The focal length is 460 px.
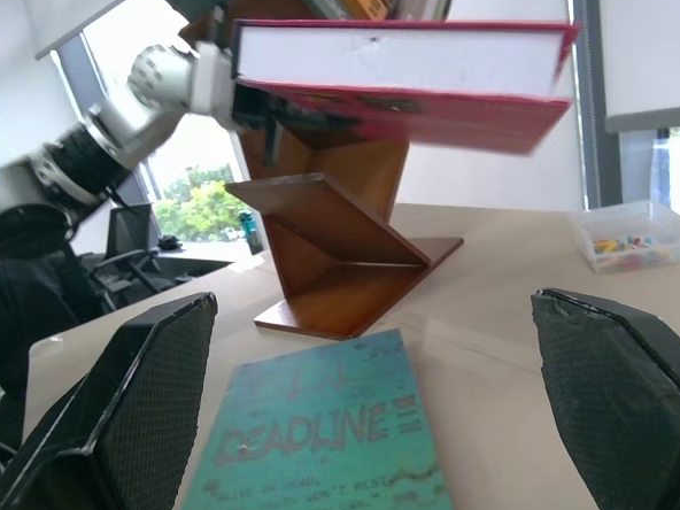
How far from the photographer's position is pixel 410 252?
57.2cm

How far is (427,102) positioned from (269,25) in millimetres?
124

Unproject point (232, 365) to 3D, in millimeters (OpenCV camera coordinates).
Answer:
(-117, 121, 492)

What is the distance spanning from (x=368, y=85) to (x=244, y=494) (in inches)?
10.60

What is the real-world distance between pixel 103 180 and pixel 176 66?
12.9 cm

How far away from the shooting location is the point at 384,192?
0.538 metres

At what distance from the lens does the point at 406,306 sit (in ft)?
1.668

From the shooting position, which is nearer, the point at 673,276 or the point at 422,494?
the point at 422,494

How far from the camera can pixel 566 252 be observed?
0.520 metres

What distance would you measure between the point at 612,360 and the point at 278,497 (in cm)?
24.8

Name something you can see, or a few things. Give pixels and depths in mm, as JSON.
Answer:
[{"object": "shelf", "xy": [339, 252], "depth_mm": 649}]

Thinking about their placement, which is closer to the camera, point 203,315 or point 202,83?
point 203,315

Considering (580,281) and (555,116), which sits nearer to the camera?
(555,116)

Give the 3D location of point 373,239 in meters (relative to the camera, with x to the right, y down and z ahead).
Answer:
(0.042, -0.019, 0.565)

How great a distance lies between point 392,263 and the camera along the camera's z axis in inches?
24.73

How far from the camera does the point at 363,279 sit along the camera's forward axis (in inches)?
23.69

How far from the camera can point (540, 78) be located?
253 mm

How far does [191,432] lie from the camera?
0.271 ft
